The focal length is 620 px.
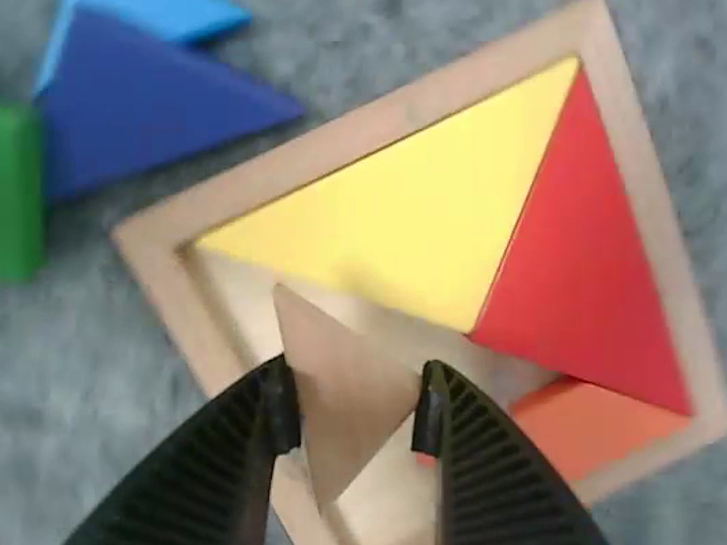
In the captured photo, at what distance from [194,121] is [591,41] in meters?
0.094

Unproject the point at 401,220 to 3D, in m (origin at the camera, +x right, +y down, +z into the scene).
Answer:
(0.009, -0.012, 0.147)

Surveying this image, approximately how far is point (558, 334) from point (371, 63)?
82mm

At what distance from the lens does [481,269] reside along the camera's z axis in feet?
0.496

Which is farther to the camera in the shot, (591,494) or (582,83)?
(591,494)

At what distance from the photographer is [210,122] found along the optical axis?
137mm

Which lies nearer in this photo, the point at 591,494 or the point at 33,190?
the point at 33,190

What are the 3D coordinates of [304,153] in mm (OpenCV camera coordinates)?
(-14, -28, 144)

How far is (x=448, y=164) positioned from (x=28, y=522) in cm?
13.8

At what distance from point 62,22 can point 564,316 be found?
133 mm

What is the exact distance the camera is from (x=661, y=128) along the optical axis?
0.527 ft

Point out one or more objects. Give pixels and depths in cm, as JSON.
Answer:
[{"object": "large red triangle", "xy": [575, 269], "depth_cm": 15.6}, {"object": "large yellow triangle", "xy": [430, 214], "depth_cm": 14.7}, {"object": "square wooden tray", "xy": [375, 129], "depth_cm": 14.3}]

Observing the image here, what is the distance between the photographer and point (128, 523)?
83 millimetres

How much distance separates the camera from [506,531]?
85 mm

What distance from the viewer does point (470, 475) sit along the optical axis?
0.096m

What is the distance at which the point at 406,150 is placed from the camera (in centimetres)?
14.5

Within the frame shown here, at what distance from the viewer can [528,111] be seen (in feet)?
0.482

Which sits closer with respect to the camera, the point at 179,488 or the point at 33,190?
the point at 179,488
